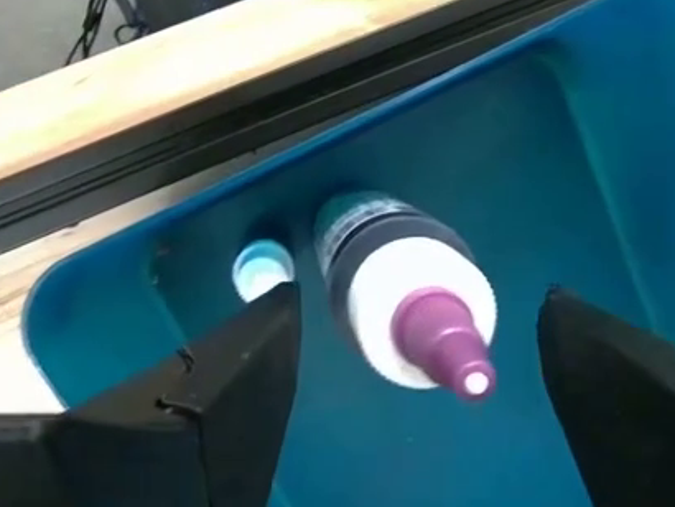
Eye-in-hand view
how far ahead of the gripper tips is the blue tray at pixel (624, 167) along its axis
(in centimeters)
Roughly 9.3 centimeters.
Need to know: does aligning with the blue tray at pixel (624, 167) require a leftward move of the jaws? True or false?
False
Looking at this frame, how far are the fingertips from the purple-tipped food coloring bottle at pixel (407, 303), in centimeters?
That's about 1.4 centimeters.
